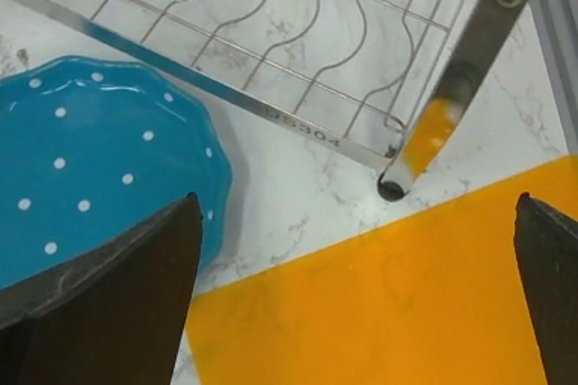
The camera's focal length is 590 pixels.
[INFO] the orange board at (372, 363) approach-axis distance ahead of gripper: 0.054 m
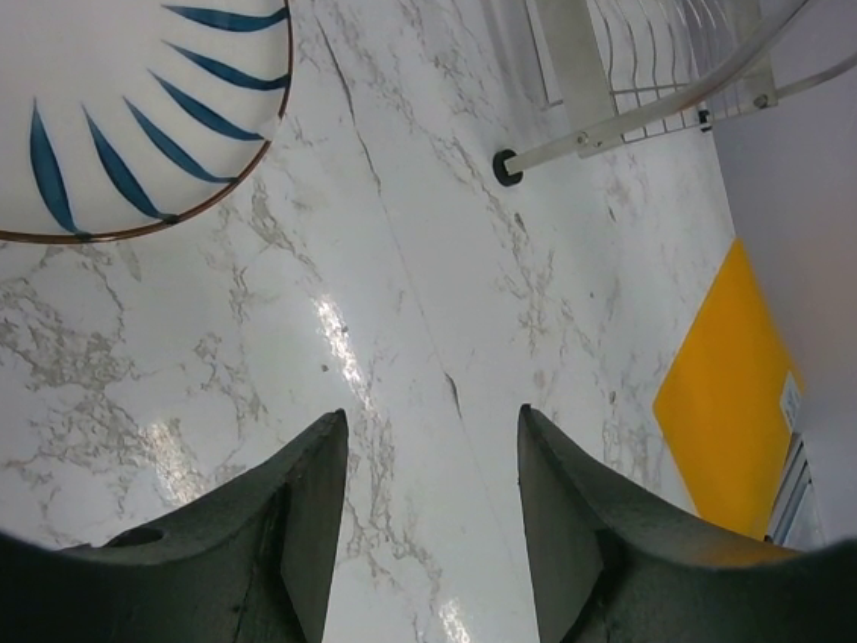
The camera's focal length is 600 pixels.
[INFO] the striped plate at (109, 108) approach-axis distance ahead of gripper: 0.127 m
